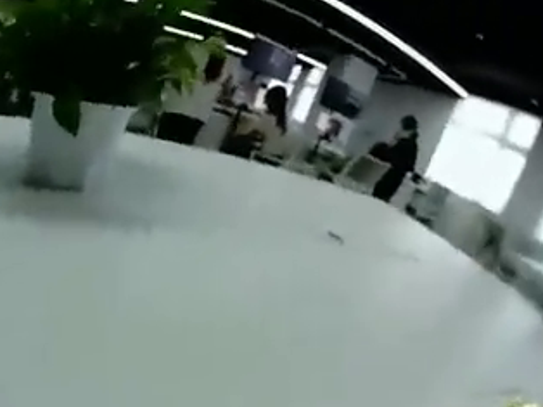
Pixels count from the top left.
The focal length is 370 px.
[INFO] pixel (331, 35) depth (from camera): 243.1 in.
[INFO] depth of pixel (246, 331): 11.8 in.
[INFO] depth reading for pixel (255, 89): 141.3 in.
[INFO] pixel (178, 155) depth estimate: 35.6 in.
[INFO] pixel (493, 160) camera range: 185.9 in.
